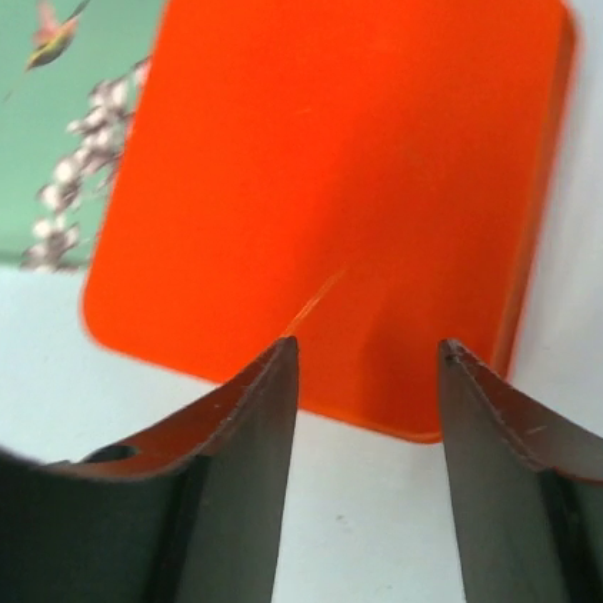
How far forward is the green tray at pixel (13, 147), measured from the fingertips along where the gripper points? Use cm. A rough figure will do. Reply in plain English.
Moving straight along its axis, the tool tip reaches the level of the green tray after 20 cm.
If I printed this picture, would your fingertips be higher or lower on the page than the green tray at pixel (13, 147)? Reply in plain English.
In the picture, the fingertips appear lower than the green tray at pixel (13, 147).
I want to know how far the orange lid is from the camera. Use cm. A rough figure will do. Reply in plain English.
The camera is separated from the orange lid by 22 cm.
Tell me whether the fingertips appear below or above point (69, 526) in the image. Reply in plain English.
In the image, the fingertips are above point (69, 526).
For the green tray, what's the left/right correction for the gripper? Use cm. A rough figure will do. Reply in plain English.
The sideways correction needed to align the end effector with the green tray is 22 cm to the left.
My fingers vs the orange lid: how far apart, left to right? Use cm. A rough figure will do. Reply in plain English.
The TCP must translate sideways to align with the orange lid, by 1 cm to the left.
